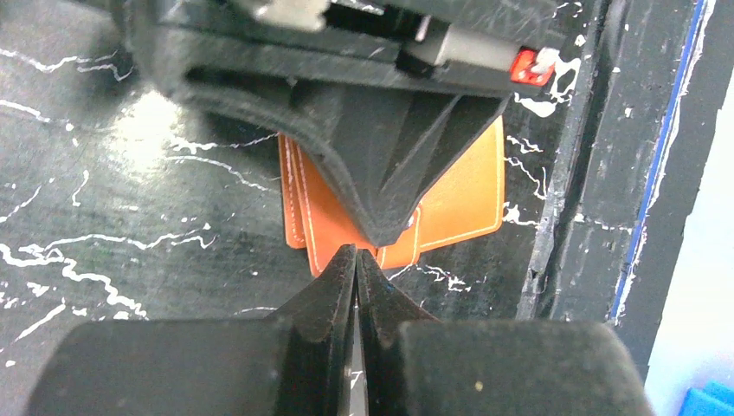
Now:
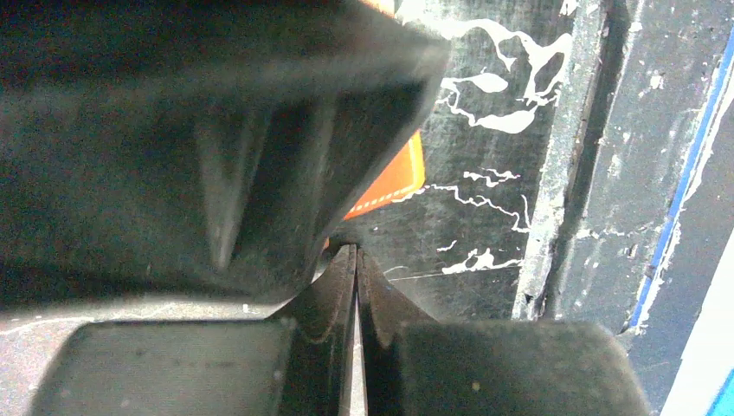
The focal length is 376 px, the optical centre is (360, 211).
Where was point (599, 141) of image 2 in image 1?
[592, 146]
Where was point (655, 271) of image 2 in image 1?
[629, 267]
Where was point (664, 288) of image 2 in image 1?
[636, 283]
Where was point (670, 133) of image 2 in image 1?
[636, 155]
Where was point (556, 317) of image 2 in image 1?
[557, 292]
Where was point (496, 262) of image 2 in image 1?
[520, 218]
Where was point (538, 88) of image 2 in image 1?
[559, 89]
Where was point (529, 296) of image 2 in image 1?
[534, 272]
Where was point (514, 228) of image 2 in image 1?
[535, 193]
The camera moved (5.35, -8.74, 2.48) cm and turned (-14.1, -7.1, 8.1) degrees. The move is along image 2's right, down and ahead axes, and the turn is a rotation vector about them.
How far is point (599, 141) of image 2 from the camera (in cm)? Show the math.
Same point in image 1: (592, 146)
Lens distortion: small
With the camera's turn undone = (592, 146) rotated by (14.1, 7.1, -8.1) degrees = (668, -11)
Parallax in y = -11 - 141 = -152 px
Pixels from centre = -11 - 211 = -222 px
Depth = (focal length * move down - pixels from centre * move ahead) / parallax = (376 * (-8.74) - (-222) * 2.48) / (-152) = (-3286.24 - (-550.56)) / (-152) = -2735.68 / (-152) = 18.0 cm
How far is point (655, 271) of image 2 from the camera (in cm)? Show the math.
Same point in image 1: (629, 267)
Lens distortion: small
With the camera's turn undone = (629, 267) rotated by (14.1, 7.1, -8.1) degrees = (708, 129)
Parallax in y = 129 - 271 = -142 px
Pixels from centre = 129 - 211 = -82 px
Depth = (focal length * move down - pixels from centre * move ahead) / parallax = (376 * (-8.74) - (-82) * 2.48) / (-142) = (-3286.24 - (-203.36)) / (-142) = -3082.88 / (-142) = 21.7 cm
